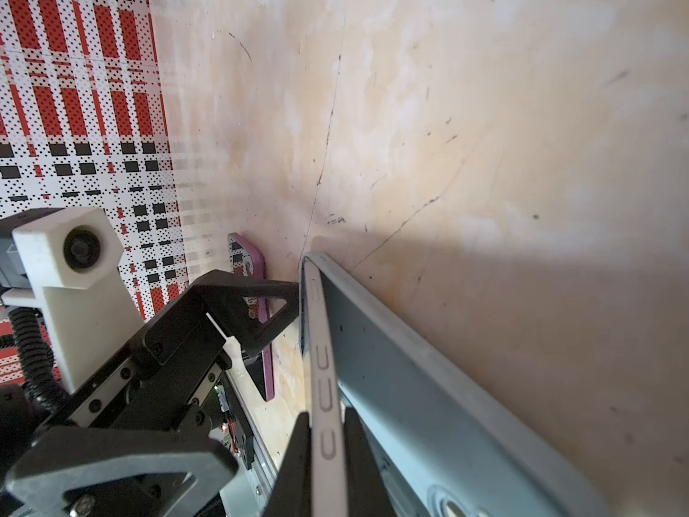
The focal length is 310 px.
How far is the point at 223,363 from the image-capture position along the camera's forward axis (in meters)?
0.223

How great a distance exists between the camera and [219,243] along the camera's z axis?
36.1 centimetres

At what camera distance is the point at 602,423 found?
3.15 inches

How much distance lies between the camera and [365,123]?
0.125 meters

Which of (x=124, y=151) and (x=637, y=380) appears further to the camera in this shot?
(x=124, y=151)

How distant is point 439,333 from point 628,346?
0.170ft

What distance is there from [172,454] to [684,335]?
0.468 ft

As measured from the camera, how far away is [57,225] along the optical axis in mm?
126

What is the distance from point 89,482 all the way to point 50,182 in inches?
23.39

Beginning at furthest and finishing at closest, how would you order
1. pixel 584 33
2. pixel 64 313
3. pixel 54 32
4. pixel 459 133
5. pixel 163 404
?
1. pixel 54 32
2. pixel 163 404
3. pixel 64 313
4. pixel 459 133
5. pixel 584 33

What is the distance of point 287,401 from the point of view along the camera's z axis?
10.39 inches

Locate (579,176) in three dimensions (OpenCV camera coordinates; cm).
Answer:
(5.2, -1.7, 7.3)

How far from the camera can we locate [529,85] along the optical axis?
7.7 cm

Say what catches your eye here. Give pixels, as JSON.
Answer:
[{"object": "likely bendy phone case", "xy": [425, 391]}]

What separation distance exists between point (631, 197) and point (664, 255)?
0.47 inches

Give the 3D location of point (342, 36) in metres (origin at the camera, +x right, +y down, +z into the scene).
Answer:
(-0.001, -0.086, 0.126)

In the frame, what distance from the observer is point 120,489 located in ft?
0.395

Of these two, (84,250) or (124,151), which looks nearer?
(84,250)
